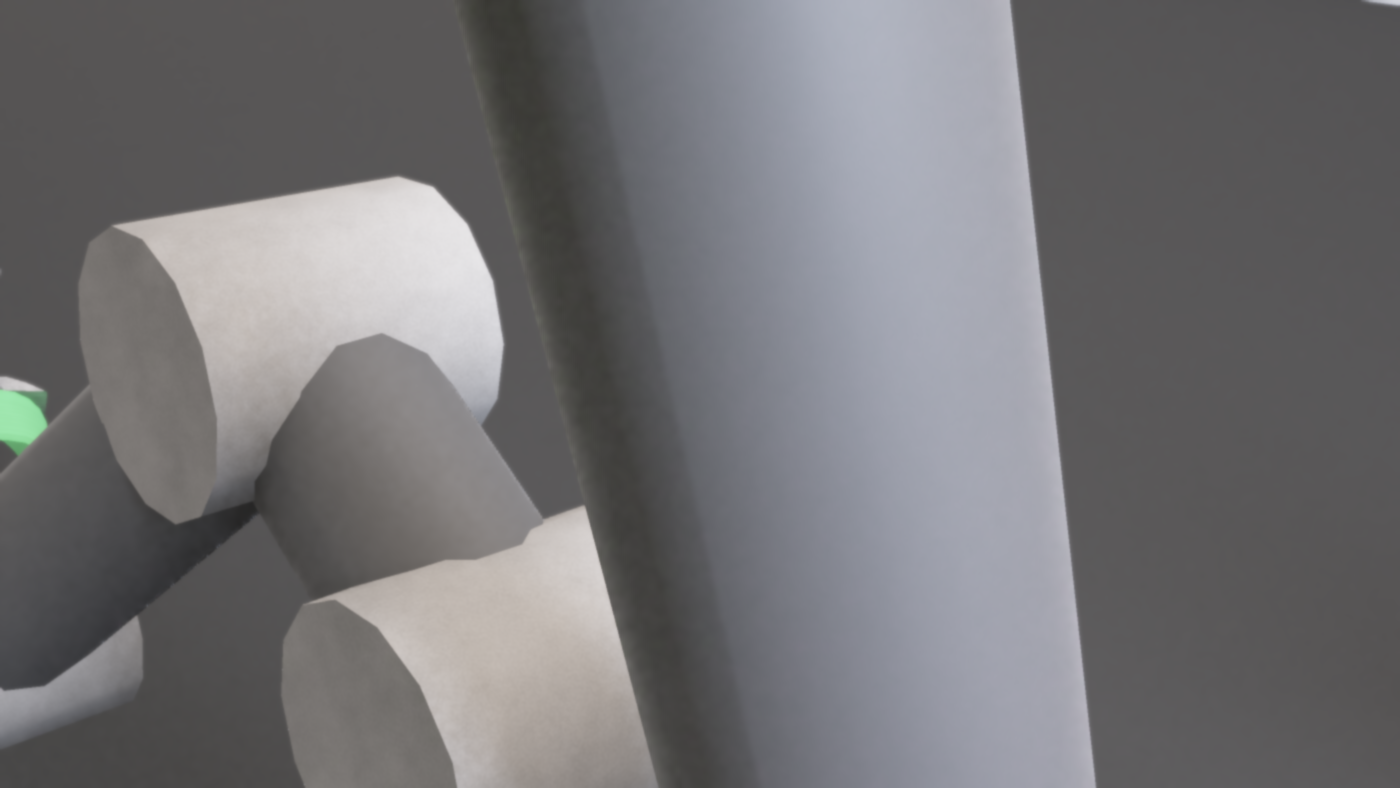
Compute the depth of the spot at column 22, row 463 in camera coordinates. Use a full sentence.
In camera coordinates, the spot at column 22, row 463 has a depth of 0.520 metres.
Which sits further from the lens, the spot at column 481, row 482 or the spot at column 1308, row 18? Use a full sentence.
From the camera's viewpoint, the farther of the spot at column 1308, row 18 and the spot at column 481, row 482 is the spot at column 1308, row 18.
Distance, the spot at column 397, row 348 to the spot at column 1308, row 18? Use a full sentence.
The distance of the spot at column 397, row 348 from the spot at column 1308, row 18 is about 3.213 metres.
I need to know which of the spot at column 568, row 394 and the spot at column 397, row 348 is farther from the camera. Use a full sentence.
When the spot at column 568, row 394 and the spot at column 397, row 348 are compared by camera distance, the farther is the spot at column 397, row 348.
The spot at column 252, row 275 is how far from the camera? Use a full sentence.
The camera is separated from the spot at column 252, row 275 by 0.438 metres.
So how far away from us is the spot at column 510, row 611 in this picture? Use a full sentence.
In this image, the depth of the spot at column 510, row 611 is roughly 0.402 metres.
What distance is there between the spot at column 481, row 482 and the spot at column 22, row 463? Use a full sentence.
The real-world distance between the spot at column 481, row 482 and the spot at column 22, row 463 is approximately 0.180 metres.
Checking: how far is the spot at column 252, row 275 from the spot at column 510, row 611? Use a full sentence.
A straight line from the spot at column 252, row 275 to the spot at column 510, row 611 would be 0.119 metres long.
